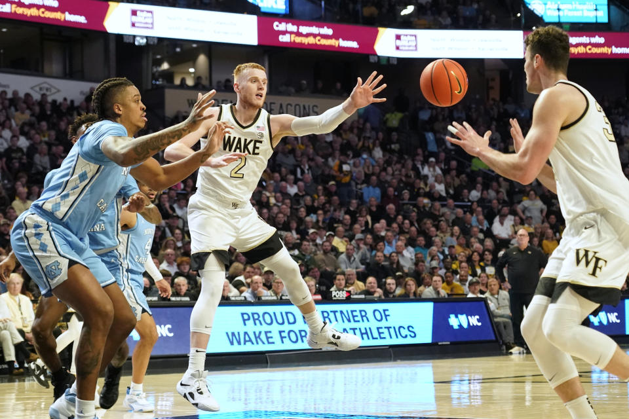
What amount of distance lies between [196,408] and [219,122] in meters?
2.69

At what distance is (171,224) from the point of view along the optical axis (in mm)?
15812

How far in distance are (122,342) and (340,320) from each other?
7.18m

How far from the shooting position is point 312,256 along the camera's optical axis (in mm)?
15273

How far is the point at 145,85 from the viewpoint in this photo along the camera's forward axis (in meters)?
24.0

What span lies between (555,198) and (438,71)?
55.6 feet

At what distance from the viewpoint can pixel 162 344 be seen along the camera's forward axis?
36.9ft

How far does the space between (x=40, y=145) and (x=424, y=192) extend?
9.60 m

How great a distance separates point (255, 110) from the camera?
6.76 meters

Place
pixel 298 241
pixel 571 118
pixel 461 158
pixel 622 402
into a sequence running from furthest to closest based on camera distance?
pixel 461 158 → pixel 298 241 → pixel 622 402 → pixel 571 118

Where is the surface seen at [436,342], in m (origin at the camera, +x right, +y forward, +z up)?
(2.06, 13.88, -2.23)

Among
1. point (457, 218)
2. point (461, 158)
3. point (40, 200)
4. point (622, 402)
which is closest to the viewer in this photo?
point (40, 200)

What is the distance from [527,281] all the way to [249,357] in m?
5.14

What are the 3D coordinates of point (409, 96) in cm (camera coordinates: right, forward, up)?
(336, 2923, 401)

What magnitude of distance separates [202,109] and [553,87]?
6.61 feet

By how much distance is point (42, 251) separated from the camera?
5.03 metres

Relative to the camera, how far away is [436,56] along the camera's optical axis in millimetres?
25156

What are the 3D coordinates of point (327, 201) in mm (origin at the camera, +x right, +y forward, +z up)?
(324, 19875, 182)

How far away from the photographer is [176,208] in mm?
16906

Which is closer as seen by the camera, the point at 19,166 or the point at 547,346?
the point at 547,346

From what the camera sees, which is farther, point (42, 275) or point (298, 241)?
point (298, 241)

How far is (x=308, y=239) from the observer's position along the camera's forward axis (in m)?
15.8

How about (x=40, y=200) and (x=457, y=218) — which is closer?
(x=40, y=200)
